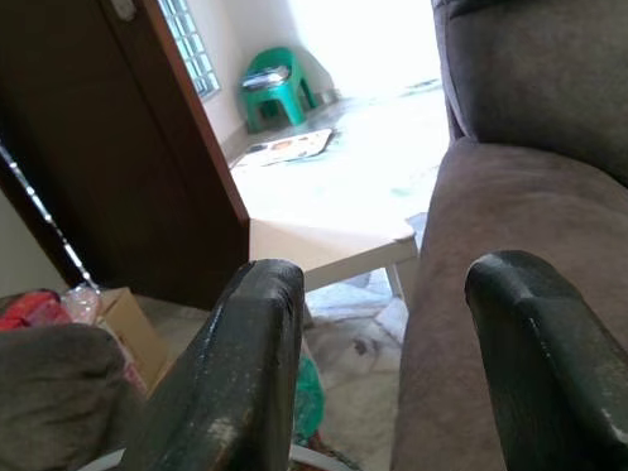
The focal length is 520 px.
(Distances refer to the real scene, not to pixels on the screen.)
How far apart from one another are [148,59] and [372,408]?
848 millimetres

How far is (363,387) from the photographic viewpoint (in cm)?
109.4

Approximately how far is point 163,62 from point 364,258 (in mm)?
567

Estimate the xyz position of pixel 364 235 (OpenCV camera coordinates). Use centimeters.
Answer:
(9.7, -0.2, 98.0)

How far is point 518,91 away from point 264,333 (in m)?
0.66

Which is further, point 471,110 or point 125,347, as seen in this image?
point 125,347

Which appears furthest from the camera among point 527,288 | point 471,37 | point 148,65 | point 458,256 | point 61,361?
point 148,65

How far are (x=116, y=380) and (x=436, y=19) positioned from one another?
63.7 cm

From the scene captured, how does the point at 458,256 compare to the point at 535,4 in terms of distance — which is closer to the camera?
the point at 458,256

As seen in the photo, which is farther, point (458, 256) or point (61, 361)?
point (61, 361)

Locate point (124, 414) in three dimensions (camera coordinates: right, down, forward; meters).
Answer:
(-0.222, 0.211, 0.614)

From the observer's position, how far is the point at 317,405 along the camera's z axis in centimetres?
81.0

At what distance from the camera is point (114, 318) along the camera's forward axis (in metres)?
0.93

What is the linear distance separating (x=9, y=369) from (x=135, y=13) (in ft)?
2.42

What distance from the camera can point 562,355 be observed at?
6.3 centimetres

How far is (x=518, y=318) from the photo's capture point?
2.94 inches

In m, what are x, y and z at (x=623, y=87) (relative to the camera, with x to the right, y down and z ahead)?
(0.376, -0.180, 0.595)

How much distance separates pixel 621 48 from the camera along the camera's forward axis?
592mm

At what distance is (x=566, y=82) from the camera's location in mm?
612

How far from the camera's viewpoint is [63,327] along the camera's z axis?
0.63 m

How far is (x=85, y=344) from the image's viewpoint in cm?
60.0

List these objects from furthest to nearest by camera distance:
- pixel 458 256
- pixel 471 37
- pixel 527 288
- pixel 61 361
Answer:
pixel 471 37 > pixel 61 361 > pixel 458 256 > pixel 527 288

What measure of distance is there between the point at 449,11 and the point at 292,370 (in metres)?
0.71
